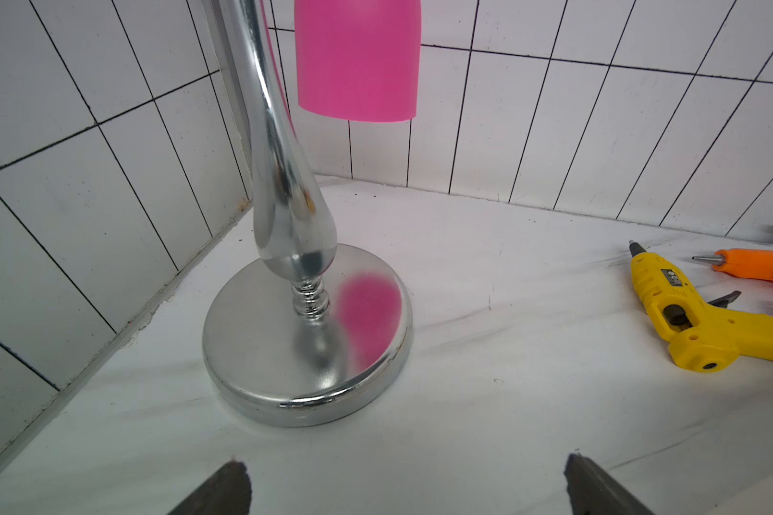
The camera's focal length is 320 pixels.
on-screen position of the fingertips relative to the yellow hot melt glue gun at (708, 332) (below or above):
below
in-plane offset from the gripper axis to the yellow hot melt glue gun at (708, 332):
right: 22.3 cm, then down: 4.3 cm
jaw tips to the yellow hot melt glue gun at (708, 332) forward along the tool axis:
13.0 cm
